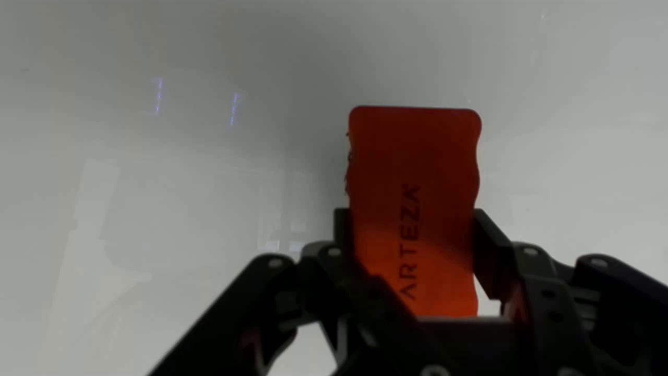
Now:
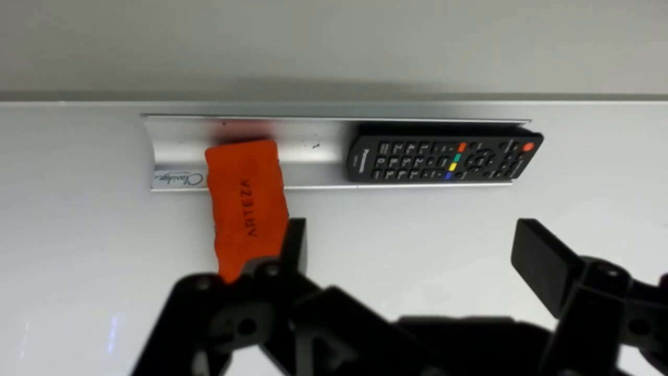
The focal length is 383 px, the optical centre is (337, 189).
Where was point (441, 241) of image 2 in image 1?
out of view
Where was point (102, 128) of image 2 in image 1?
out of view
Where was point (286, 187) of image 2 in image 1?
out of view
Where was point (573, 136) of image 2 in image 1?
out of view
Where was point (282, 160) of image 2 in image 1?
out of view
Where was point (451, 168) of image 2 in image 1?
out of view
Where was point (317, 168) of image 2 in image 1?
out of view
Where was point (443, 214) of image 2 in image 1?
out of view
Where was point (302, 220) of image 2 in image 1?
on the gripper
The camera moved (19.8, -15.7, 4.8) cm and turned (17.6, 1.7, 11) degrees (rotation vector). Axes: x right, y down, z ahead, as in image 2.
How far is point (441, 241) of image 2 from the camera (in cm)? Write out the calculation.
In image 1: out of view, so can't triangulate
Estimated depth ~ 36.5 cm
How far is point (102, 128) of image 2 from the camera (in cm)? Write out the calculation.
In image 1: out of view, so can't triangulate
Estimated depth ~ 30.4 cm
